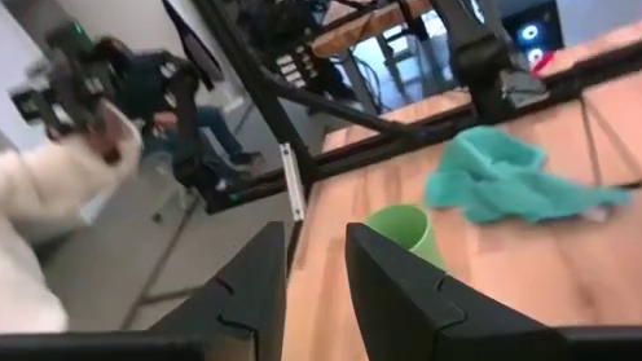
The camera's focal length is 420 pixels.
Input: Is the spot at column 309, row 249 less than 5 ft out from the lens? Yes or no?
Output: yes
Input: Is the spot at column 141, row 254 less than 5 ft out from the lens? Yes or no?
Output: no
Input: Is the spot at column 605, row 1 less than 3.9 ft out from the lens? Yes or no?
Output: no
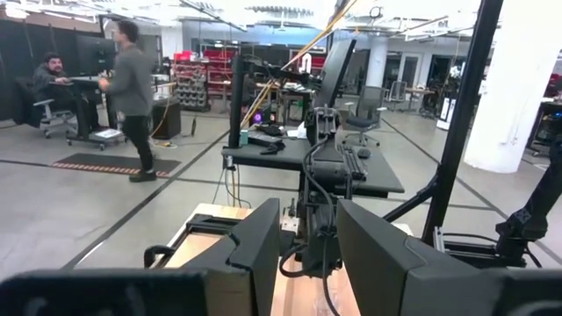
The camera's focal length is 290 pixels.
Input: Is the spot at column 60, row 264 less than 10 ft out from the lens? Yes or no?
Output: yes
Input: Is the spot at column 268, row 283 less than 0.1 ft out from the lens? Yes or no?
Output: no
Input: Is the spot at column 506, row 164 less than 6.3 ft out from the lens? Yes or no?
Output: no
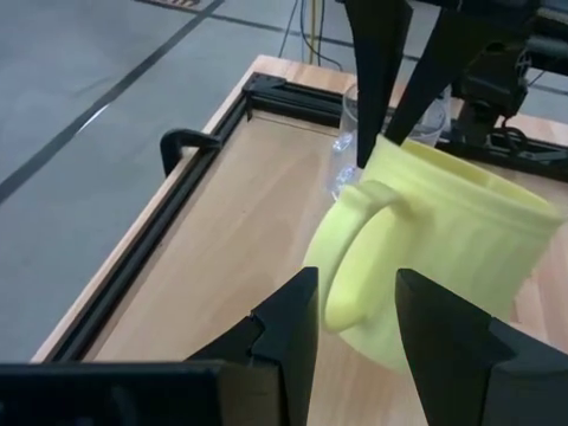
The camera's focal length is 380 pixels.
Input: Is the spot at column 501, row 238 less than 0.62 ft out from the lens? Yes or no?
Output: yes
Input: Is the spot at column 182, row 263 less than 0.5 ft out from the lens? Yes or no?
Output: no
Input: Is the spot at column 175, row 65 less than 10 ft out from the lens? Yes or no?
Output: yes
